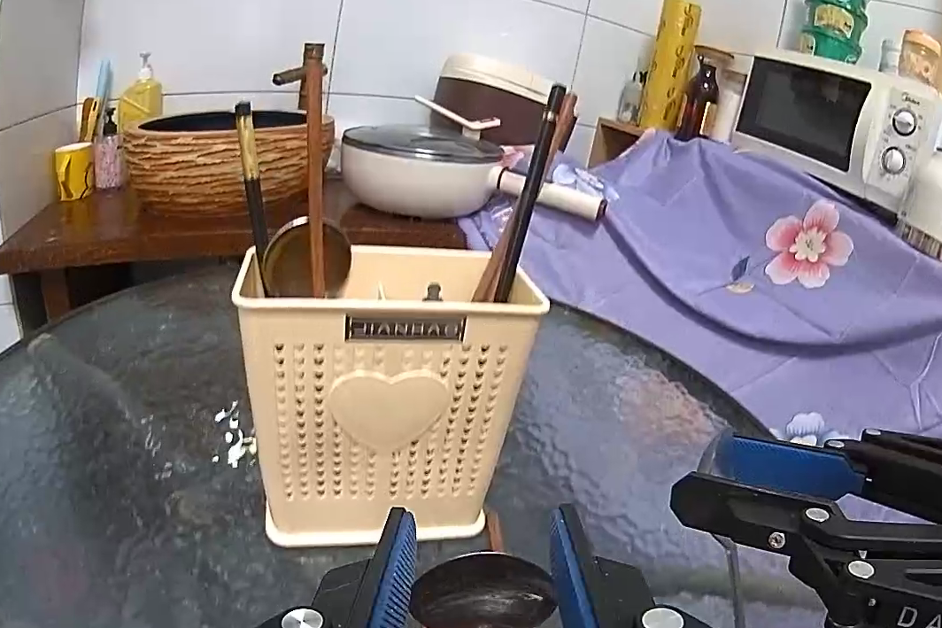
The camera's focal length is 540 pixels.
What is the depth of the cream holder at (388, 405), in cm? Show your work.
Real size ~ 13.0 cm
Opposite edges: (250, 401), (520, 387)
Size in pixels = sqrt((520 - 250)**2 + (401 - 387)**2) = 270 px
Depth = focal length * real size / size in pixels = 540 * 13.0 / 270 = 26.0 cm
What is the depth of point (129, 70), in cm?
83.6
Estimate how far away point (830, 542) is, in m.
0.114
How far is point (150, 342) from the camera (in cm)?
44.2
